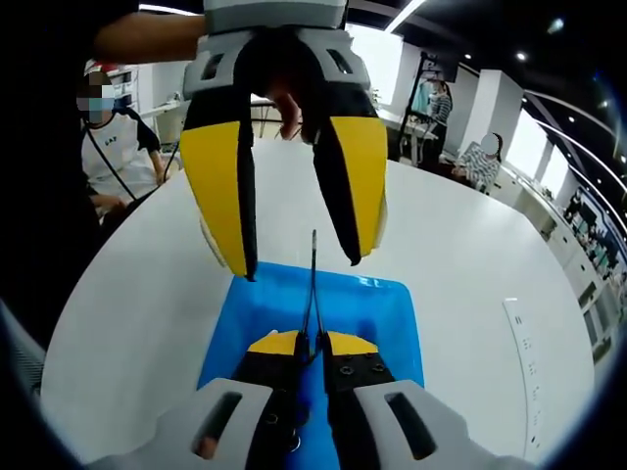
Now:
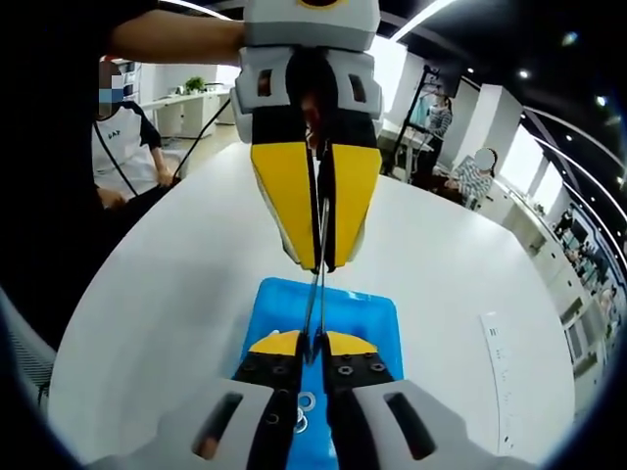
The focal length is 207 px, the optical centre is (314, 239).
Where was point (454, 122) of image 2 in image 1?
[455, 109]
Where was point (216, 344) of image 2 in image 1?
[202, 343]
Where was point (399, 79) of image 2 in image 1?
[397, 70]
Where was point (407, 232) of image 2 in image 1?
[417, 214]
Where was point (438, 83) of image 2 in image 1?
[436, 69]
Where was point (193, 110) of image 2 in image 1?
hidden
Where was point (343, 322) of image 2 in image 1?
[350, 314]
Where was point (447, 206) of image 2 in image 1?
[458, 189]
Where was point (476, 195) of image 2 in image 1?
[484, 181]
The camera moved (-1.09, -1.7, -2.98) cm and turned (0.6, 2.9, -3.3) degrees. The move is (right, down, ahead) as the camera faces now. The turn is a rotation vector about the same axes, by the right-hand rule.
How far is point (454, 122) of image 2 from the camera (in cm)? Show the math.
Same point in image 1: (455, 109)
Lens distortion: too large to triangulate
Depth ≈ 281.6 cm
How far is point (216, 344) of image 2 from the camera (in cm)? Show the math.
Same point in image 1: (202, 343)
Lens distortion: too large to triangulate
Depth ≈ 16.0 cm
